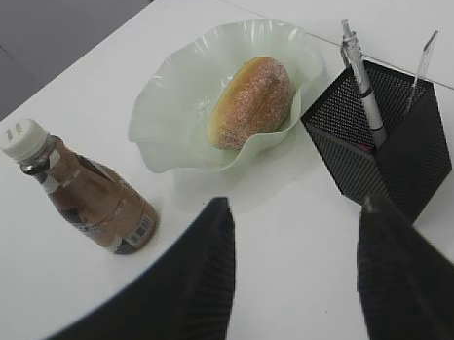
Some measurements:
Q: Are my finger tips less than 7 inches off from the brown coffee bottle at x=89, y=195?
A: no
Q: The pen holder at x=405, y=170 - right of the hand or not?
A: yes
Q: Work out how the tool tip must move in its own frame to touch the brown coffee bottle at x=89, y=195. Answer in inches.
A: left by 6.8, then down by 6.6, then forward by 9.9
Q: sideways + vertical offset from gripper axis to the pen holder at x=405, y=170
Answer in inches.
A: right by 3.3, then down by 4.4
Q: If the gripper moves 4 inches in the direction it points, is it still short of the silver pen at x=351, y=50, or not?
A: yes
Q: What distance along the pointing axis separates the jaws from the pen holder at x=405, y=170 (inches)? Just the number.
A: 7.7
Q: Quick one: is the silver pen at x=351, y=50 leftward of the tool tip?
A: no
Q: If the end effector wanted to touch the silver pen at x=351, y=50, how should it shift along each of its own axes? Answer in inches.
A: right by 1.9, then down by 1.4, then forward by 9.7
